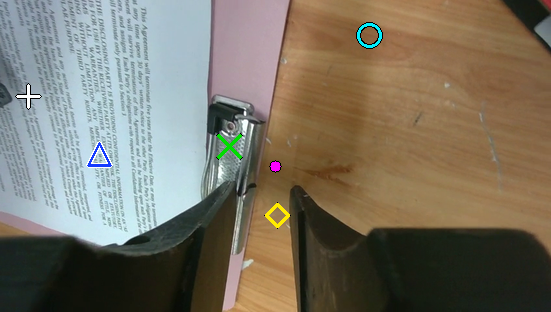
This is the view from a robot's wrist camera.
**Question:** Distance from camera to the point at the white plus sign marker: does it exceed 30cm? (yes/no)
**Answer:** no

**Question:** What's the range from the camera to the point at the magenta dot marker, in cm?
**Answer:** 15.1

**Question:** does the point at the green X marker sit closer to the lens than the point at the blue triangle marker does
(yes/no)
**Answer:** yes

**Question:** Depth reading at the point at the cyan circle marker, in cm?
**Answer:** 11.6

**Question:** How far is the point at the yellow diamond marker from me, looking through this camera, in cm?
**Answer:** 16.4

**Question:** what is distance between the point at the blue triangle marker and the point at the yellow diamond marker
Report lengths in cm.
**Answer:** 11.9

